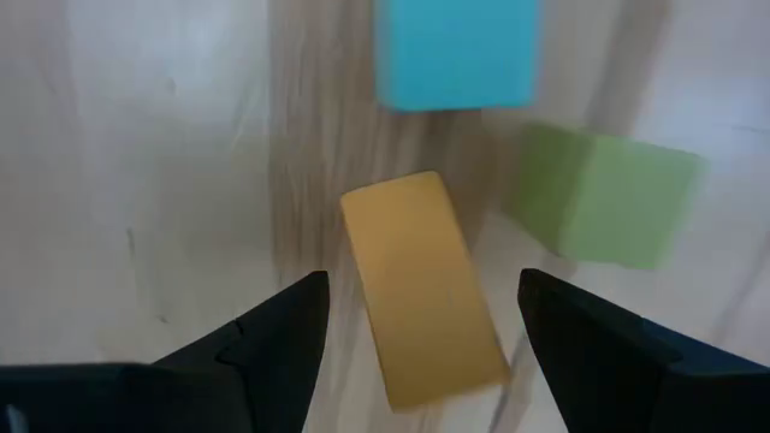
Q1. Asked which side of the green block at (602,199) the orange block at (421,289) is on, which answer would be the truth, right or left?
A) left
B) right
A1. A

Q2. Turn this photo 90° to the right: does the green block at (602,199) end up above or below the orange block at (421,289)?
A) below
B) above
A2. A

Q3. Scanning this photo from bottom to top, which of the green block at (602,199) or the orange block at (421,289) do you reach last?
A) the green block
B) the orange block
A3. A

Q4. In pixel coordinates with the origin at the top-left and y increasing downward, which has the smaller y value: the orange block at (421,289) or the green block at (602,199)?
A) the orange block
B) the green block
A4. B

